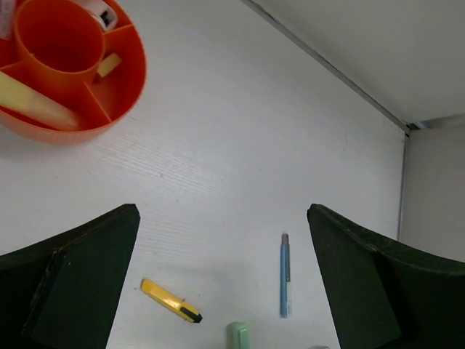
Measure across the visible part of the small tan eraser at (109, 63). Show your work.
Real size ≈ 2.9 cm
Edge pixels: (99, 74), (117, 55)
Size in pixels = √((117 − 99)² + (74 − 55)²) = 26 px
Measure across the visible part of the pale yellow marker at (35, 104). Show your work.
Real size ≈ 2.2 cm
Edge pixels: (29, 117), (41, 94)
Size in pixels = √((41 − 29)² + (117 − 94)²) = 26 px
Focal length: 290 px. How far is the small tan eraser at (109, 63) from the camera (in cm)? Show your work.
Distance = focal length × real size / size in pixels = 290 × 2.9 / 26 = 32.3 cm
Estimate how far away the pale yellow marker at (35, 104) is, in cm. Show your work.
Distance = focal length × real size / size in pixels = 290 × 2.2 / 26 = 24.5 cm
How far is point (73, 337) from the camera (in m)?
0.091
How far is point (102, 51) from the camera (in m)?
0.239
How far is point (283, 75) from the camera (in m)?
0.532
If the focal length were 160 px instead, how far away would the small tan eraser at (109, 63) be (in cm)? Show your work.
Distance = focal length × real size / size in pixels = 160 × 2.9 / 26 = 17.8 cm
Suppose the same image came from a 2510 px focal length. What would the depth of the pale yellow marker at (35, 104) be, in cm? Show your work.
Distance = focal length × real size / size in pixels = 2510 × 2.2 / 26 = 212.4 cm
